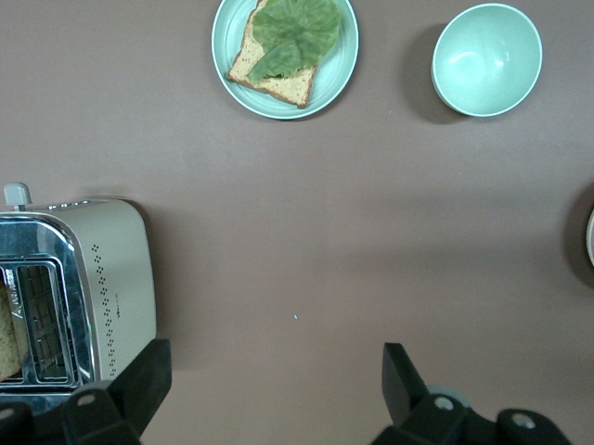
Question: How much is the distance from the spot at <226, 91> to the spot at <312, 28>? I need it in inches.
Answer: That's roughly 5.7 in.

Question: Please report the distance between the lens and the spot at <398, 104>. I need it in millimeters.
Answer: Maybe 510 mm.

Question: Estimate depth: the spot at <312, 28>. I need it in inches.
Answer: 18.6 in from the camera.

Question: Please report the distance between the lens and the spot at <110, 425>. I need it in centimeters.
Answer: Depth: 9.2 cm.

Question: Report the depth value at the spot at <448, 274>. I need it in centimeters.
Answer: About 54.7 cm.

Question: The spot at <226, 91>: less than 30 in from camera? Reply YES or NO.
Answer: YES

